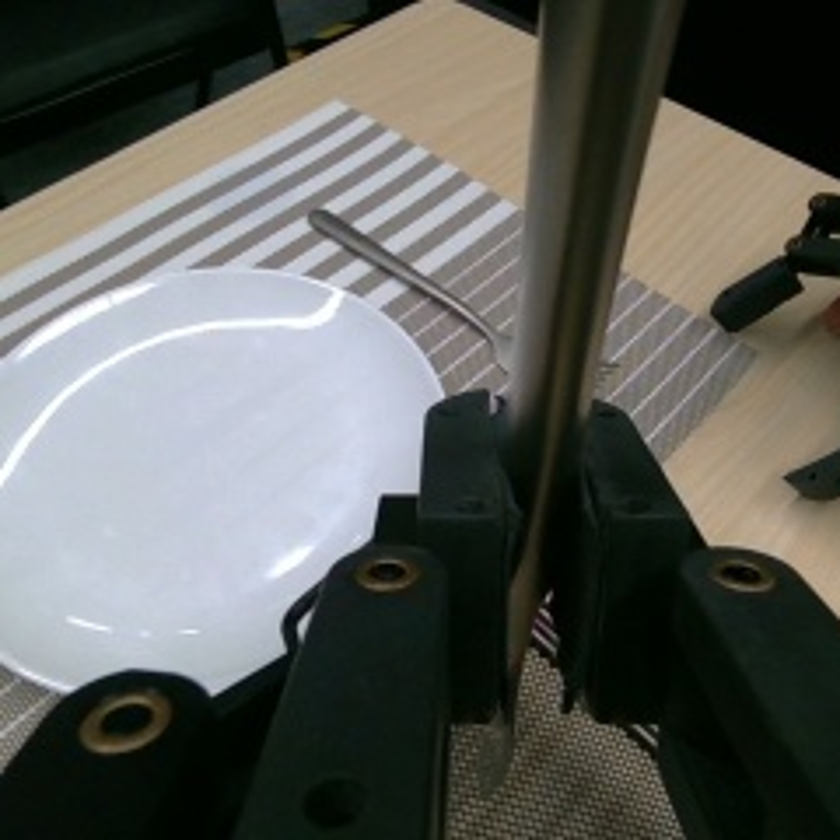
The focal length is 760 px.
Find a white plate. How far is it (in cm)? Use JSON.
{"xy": [183, 442], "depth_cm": 31.7}
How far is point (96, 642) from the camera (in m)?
0.264
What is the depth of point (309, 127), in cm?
45.6
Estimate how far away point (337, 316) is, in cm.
35.0
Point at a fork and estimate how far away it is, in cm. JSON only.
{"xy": [330, 225], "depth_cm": 40.1}
